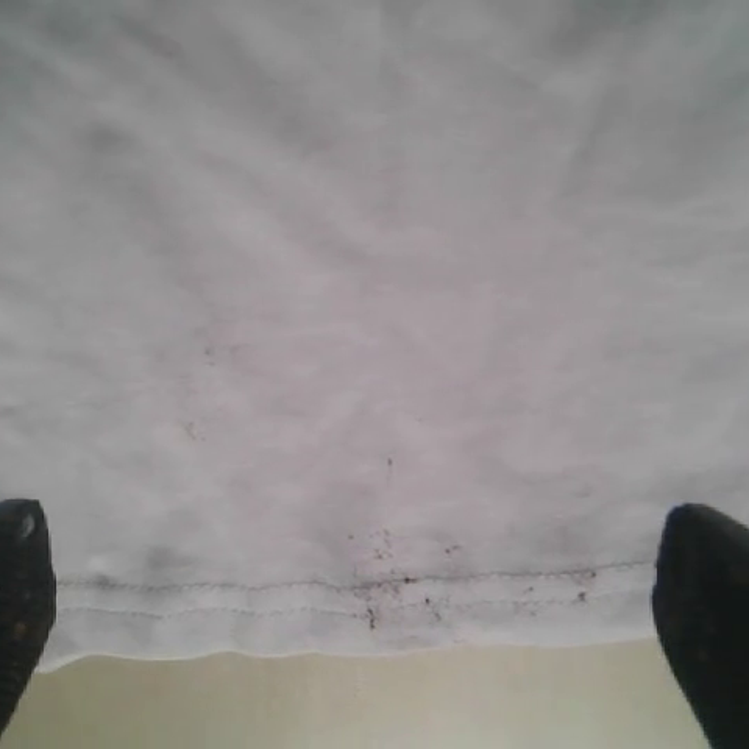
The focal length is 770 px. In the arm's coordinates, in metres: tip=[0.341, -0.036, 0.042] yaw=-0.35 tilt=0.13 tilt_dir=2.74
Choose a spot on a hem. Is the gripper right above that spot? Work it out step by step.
Hem: pixel (358, 599)
Going straight down, the gripper lands at: (381, 403)
Error right in the image ≈ -0.003 m
Error up in the image ≈ -0.050 m
Image right, in the arm's axes = (cos(yaw), sin(yaw)) = (cos(-0.35), sin(-0.35)) = (0.939, -0.343)
Image up, in the arm's axes = (-sin(yaw), cos(yaw)) = (0.343, 0.939)
Move = error right × image right + error up × image up = -0.003 × (0.939, -0.343) + (-0.050) × (0.343, 0.939) = (-0.020, -0.046) m
Target = tip + move = (0.341, -0.036) + (-0.020, -0.046) = (0.321, -0.082) m
Length of the move = √((-0.020)² + (-0.046)²) = 0.050 m
Lined up (within 0.02 m)? 0.050 ≥ 0.02, so no
